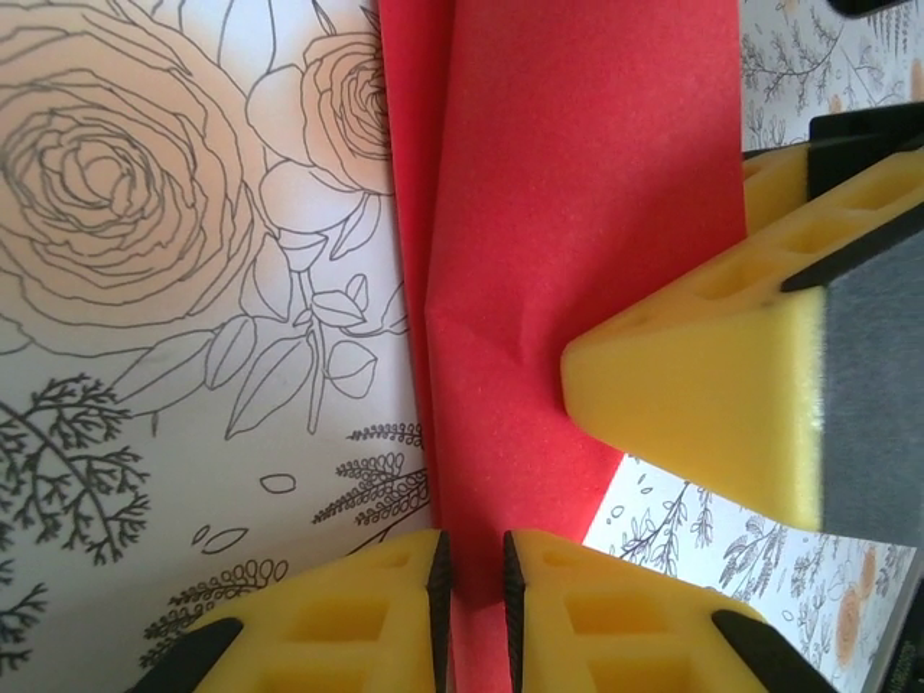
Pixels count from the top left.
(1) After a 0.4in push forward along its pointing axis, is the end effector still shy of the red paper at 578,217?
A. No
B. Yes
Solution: B
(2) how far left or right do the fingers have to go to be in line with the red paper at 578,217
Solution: 1.6cm right.
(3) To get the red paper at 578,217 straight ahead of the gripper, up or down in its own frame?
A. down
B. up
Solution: B
